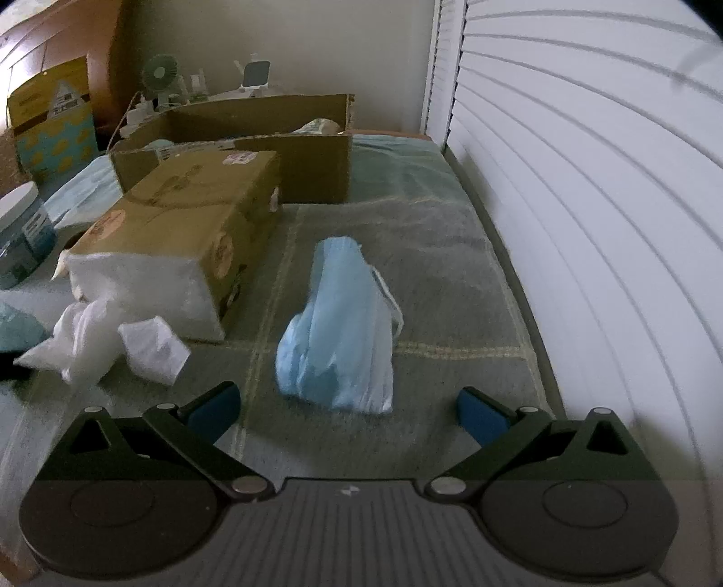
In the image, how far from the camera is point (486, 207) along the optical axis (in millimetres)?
301

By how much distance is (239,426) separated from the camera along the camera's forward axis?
0.461 feet

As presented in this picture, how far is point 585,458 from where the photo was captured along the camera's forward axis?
5.6cm

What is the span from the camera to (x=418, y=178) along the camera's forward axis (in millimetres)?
310

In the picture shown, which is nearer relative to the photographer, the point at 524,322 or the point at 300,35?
the point at 524,322

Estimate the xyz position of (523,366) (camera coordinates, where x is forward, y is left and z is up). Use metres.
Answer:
(0.166, -0.094, -0.031)

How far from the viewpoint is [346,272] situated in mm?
157

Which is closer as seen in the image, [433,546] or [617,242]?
[433,546]

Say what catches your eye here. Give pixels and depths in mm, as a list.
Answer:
- gold-brown tissue pack (181, 226): 146 mm

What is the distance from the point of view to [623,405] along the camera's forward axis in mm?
110

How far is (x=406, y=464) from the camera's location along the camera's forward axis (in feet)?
0.429

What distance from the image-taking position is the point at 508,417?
0.309 feet

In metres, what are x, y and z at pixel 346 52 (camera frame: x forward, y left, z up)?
(0.725, 0.017, 0.712)

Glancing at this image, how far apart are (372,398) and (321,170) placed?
191 millimetres

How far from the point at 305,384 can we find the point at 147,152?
0.813 feet

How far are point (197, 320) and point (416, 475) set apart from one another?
0.126m

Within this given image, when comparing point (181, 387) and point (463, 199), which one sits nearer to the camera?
point (181, 387)

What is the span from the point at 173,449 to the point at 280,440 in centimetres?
7.7
